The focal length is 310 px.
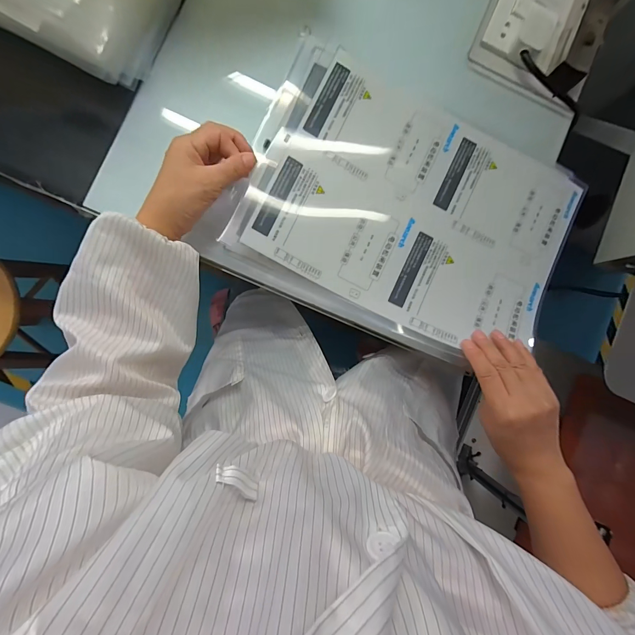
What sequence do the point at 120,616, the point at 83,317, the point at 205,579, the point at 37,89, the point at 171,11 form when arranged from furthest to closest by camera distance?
the point at 37,89 > the point at 171,11 > the point at 83,317 > the point at 205,579 > the point at 120,616

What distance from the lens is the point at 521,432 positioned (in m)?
0.306

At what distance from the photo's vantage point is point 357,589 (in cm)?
13.4

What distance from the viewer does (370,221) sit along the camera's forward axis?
1.246ft

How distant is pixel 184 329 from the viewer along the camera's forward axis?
12.94 inches

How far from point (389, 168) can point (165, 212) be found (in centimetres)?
26.5

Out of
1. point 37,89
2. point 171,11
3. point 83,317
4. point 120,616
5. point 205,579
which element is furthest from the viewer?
point 37,89

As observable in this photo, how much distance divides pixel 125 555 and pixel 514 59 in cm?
63.2

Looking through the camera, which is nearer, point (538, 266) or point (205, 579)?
point (205, 579)

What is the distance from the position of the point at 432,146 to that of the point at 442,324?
0.741 ft

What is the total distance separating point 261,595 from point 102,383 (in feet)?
0.691

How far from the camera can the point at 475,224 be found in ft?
1.293

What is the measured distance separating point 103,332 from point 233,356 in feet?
0.654

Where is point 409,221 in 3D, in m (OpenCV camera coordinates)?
(0.114, -0.119, 0.388)

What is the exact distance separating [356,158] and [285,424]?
317 millimetres

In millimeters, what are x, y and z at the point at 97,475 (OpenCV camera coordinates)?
(-107, 77, 152)

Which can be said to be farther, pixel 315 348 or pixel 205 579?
pixel 315 348

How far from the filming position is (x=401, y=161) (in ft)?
1.281

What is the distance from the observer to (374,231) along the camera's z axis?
382 millimetres

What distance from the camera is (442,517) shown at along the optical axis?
224 mm

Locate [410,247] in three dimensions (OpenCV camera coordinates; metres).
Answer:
(0.115, -0.087, 0.388)

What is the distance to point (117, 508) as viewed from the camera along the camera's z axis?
0.148 meters

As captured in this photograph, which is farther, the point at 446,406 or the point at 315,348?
the point at 446,406
